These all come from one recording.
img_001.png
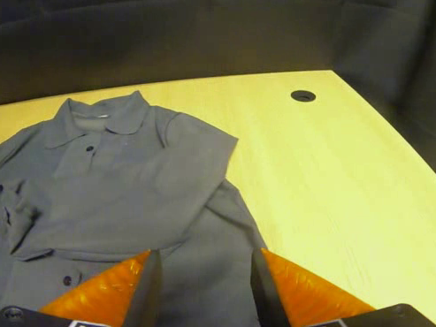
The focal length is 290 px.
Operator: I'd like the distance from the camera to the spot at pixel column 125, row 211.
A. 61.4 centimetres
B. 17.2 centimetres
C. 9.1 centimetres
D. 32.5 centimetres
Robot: D
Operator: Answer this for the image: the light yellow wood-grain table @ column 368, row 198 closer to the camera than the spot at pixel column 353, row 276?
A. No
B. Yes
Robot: A
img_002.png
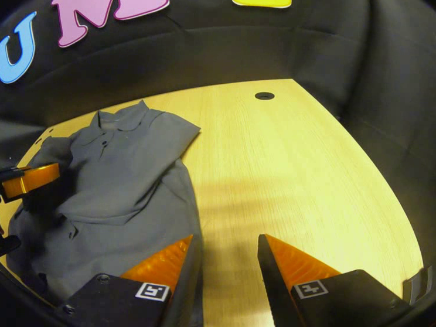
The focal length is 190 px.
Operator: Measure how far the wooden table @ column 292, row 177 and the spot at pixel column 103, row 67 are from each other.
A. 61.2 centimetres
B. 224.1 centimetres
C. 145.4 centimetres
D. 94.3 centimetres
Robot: A
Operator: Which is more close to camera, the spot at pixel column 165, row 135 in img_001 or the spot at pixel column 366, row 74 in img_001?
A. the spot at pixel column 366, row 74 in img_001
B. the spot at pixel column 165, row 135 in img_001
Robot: B
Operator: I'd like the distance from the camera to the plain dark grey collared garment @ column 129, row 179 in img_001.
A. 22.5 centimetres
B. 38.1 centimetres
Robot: B
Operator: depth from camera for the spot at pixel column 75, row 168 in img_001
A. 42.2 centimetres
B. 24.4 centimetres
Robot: A
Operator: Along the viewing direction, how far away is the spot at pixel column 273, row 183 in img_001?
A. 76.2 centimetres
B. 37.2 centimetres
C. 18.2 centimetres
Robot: B
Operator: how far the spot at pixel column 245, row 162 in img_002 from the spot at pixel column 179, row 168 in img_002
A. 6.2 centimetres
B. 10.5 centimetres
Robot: B
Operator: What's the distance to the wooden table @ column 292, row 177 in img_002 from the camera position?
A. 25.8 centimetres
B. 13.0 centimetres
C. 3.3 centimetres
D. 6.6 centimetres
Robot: A
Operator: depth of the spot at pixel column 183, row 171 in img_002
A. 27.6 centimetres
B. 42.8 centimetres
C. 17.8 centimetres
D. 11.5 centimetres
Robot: A
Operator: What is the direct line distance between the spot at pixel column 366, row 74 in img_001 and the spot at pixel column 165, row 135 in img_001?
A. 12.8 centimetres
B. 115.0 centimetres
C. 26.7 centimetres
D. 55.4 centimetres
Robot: D
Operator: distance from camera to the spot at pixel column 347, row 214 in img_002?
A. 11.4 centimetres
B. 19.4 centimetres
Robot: B
